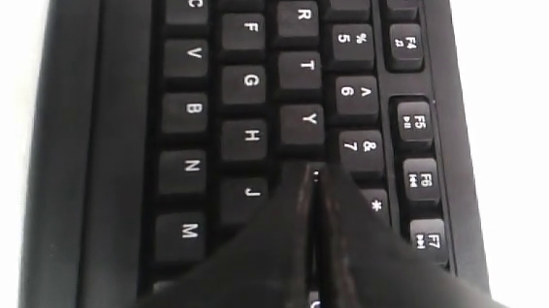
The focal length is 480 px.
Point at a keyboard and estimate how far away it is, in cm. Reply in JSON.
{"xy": [248, 24], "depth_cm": 16.5}
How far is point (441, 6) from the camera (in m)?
0.175
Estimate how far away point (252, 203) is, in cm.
14.8
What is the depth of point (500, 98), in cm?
19.2
